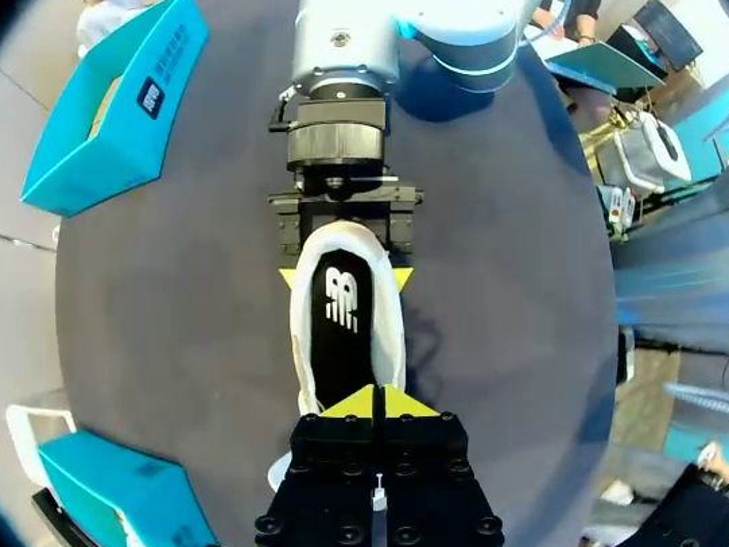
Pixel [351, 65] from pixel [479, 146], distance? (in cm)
21.1

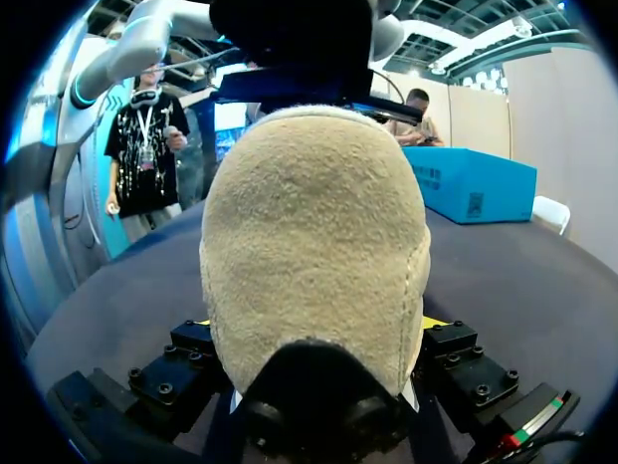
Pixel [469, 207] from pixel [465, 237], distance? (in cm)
8.5

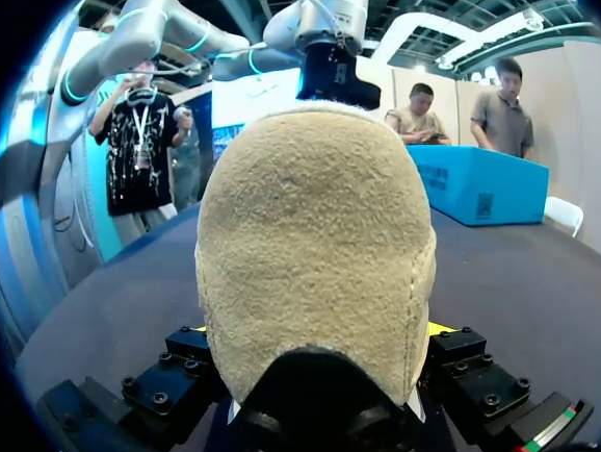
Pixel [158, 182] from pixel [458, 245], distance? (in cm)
122.6

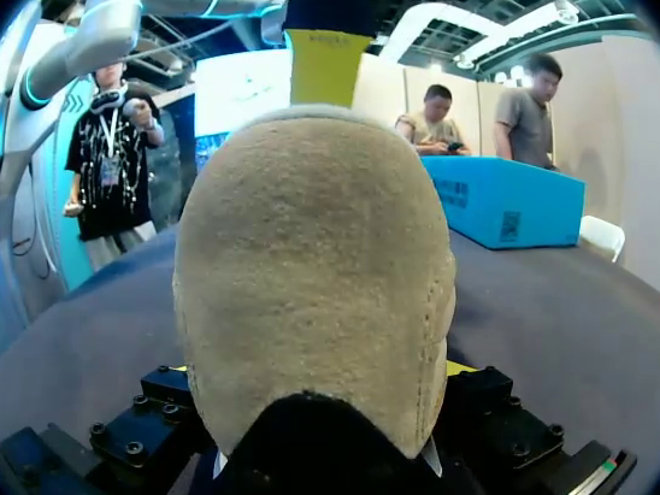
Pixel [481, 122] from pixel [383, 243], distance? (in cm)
280.7

